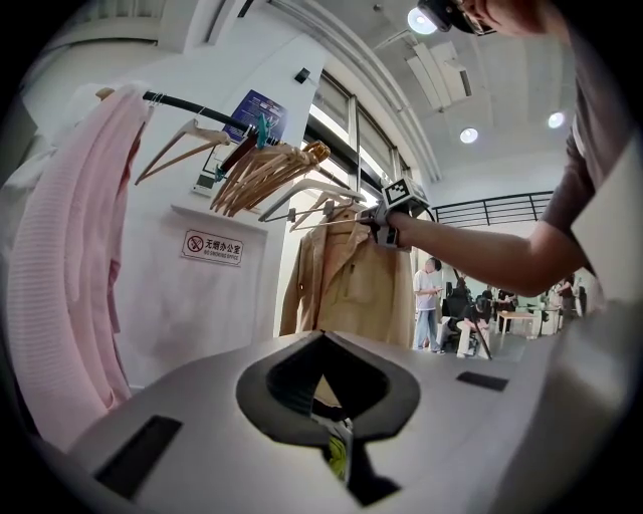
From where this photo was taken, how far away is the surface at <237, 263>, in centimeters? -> ~62.8 cm.
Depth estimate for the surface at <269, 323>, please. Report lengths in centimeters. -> ~68.9 cm.
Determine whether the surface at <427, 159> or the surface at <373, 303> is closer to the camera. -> The surface at <373, 303>.
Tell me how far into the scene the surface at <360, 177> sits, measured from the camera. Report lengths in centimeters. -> ~171.8 cm.
